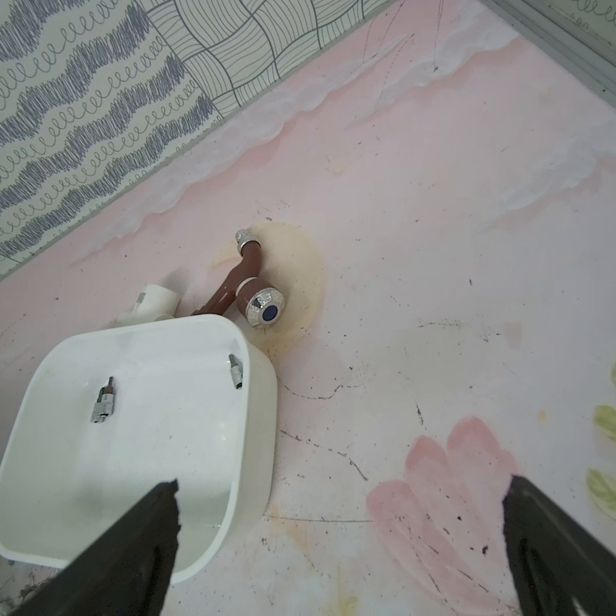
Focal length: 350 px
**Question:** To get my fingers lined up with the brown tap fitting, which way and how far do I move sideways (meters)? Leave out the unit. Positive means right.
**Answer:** -0.07

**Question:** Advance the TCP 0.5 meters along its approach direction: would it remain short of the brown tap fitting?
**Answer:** no

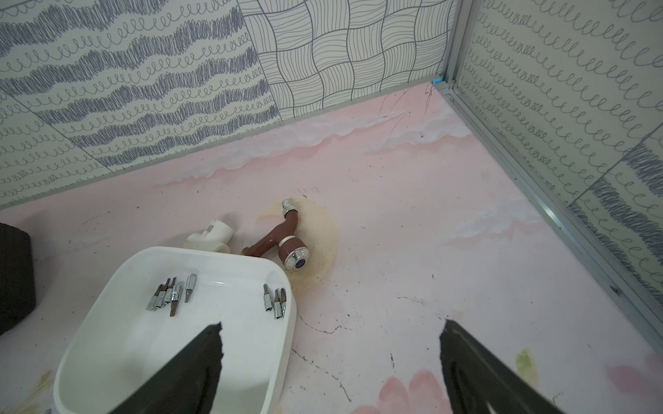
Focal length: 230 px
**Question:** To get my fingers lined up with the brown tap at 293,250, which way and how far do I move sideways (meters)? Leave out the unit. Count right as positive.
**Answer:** -0.05

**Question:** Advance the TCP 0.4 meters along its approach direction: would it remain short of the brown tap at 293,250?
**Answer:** no

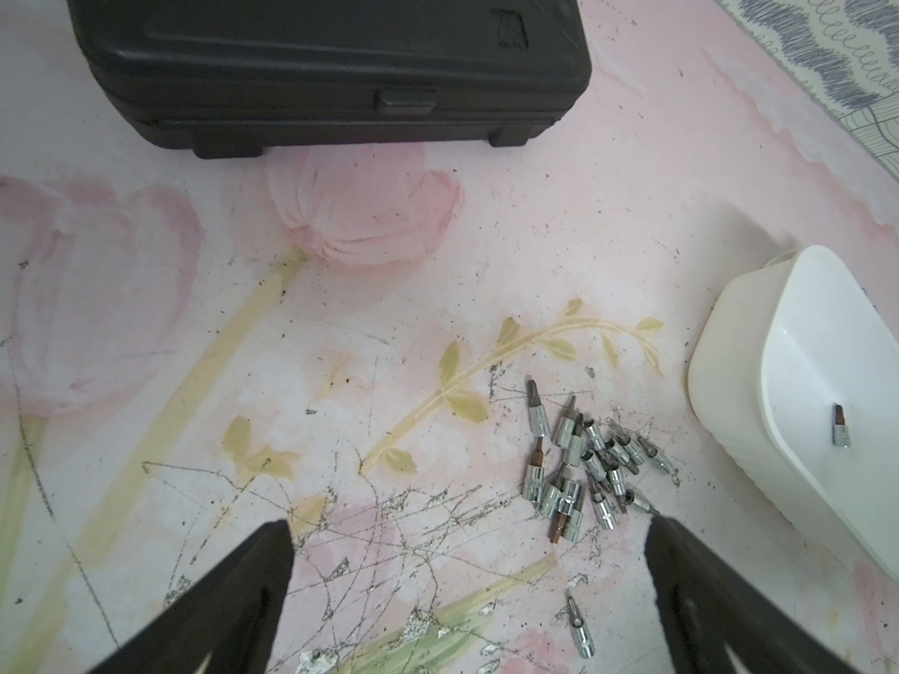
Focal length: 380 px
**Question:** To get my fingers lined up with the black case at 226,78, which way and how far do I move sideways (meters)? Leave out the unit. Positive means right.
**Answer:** -0.09

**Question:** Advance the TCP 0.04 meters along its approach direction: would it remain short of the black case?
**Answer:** yes

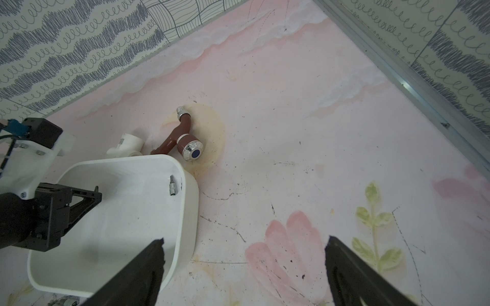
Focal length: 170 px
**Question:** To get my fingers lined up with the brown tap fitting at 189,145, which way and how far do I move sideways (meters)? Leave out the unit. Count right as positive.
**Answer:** -0.09

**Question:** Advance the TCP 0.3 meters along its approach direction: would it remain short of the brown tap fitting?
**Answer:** no

